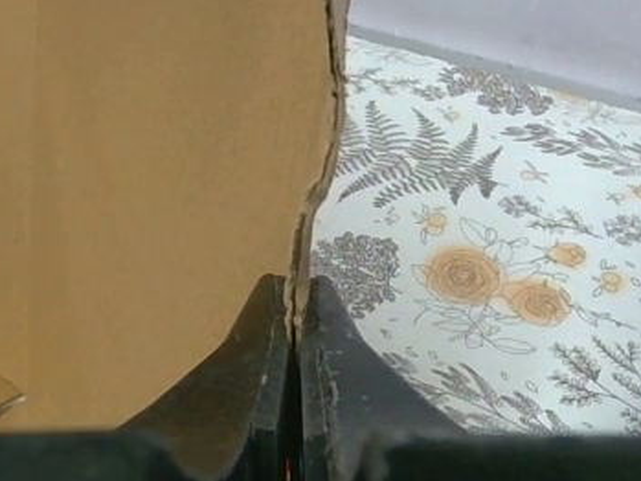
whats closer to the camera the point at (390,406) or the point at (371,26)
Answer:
The point at (390,406)
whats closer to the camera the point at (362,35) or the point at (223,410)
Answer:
The point at (223,410)
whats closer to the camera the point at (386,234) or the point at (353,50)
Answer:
The point at (386,234)
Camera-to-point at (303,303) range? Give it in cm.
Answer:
12.7 centimeters
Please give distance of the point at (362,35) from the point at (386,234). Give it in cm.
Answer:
22.7 centimeters
